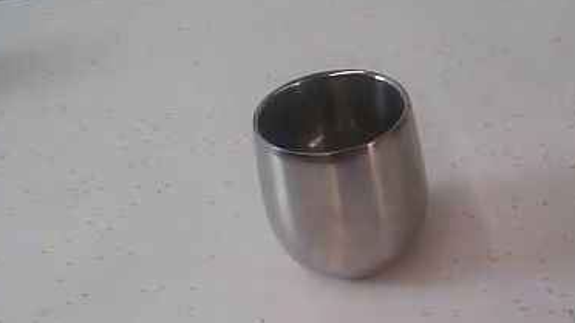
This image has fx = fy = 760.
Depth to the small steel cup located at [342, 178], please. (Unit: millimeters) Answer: 307 millimeters or so.
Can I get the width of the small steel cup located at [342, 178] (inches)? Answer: The small steel cup located at [342, 178]: about 2.8 inches.
